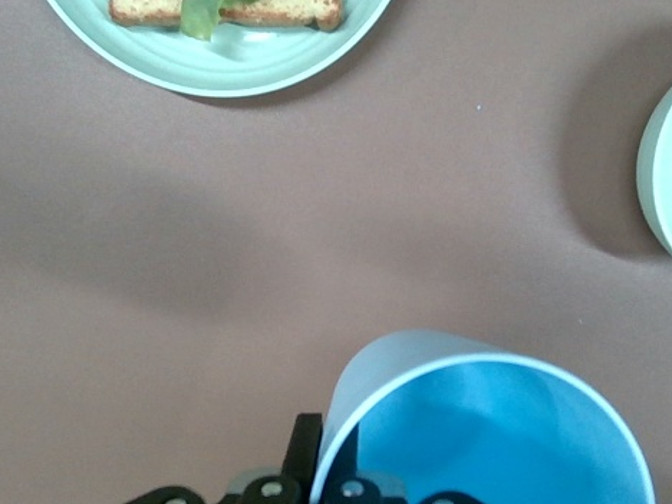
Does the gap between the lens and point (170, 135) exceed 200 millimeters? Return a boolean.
true
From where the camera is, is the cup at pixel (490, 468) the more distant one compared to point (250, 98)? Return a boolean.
false
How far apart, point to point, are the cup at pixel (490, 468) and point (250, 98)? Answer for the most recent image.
223 millimeters
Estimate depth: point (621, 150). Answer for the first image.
311 millimeters
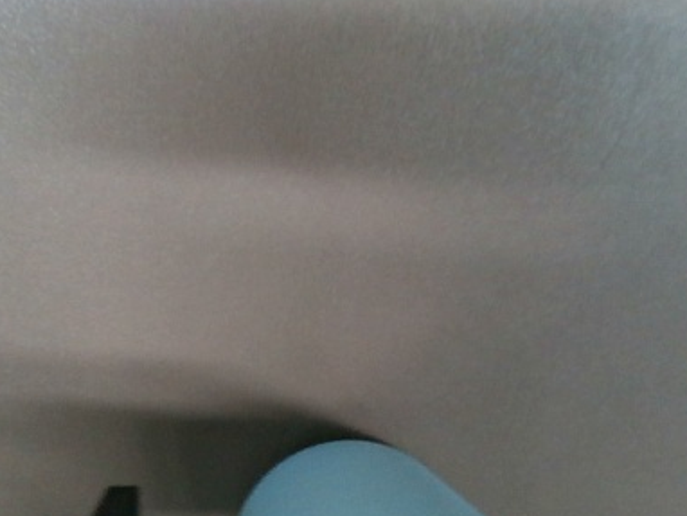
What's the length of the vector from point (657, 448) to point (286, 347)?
103 millimeters
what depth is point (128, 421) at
166 millimeters
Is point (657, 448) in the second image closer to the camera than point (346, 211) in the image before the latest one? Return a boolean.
true
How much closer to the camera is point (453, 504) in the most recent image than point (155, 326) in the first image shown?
187 millimeters
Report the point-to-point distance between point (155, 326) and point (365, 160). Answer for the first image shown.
158 millimeters
